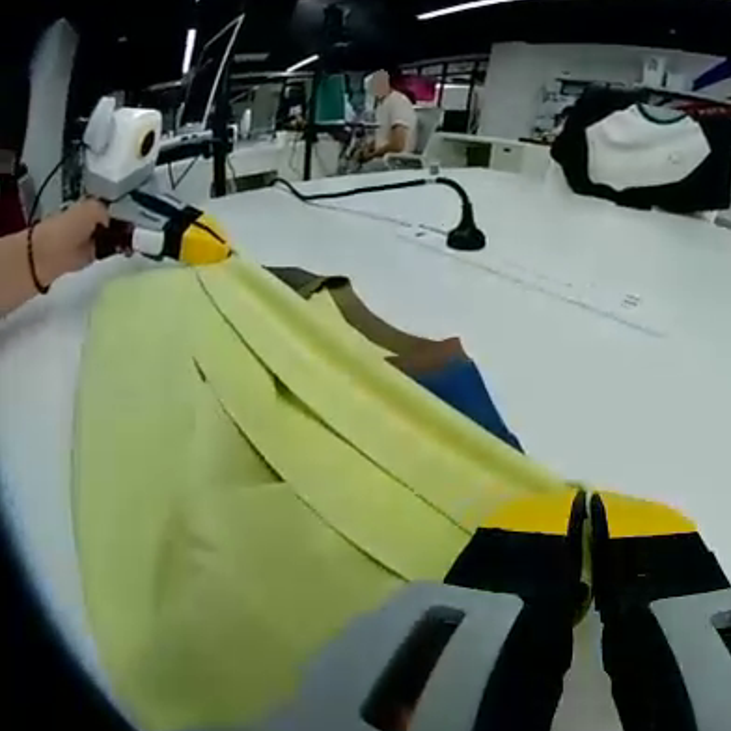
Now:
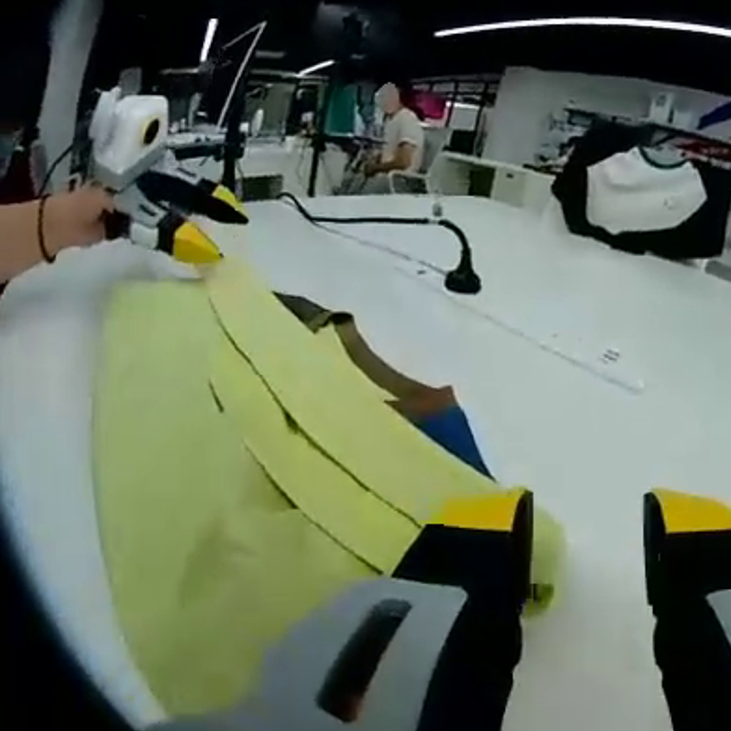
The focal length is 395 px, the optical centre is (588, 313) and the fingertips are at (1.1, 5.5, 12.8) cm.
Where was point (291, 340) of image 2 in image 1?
[285, 312]
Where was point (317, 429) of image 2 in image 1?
[310, 394]
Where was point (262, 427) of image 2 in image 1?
[247, 399]
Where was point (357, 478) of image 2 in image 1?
[355, 445]
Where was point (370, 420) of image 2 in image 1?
[371, 385]
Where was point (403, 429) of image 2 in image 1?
[409, 392]
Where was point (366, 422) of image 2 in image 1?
[367, 387]
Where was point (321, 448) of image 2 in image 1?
[314, 414]
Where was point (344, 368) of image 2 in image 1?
[339, 331]
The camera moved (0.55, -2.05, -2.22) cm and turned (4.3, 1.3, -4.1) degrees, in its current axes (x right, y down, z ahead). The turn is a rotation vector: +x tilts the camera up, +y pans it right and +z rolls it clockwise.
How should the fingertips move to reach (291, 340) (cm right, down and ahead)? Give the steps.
In image 1: (285, 312)
Lens distortion: too large to triangulate
Depth ≈ 20.6 cm
Right of the camera ≈ -19.6 cm
Down from the camera ≈ 1.8 cm
Offset = (right, down, depth) - fingertips = (-19.6, 1.8, 20.6) - (1.1, 5.5, 12.8) = (-20.7, -3.7, 7.8) cm
Is that point where the fingertips would close? no
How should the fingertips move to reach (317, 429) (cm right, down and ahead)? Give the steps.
In image 1: (310, 394)
Lens distortion: too large to triangulate
Depth ≈ 14.9 cm
Right of the camera ≈ -12.9 cm
Down from the camera ≈ 5.5 cm
Offset = (right, down, depth) - fingertips = (-12.9, 5.5, 14.9) - (1.1, 5.5, 12.8) = (-14.0, 0.0, 2.1) cm
Is that point where the fingertips would close? no
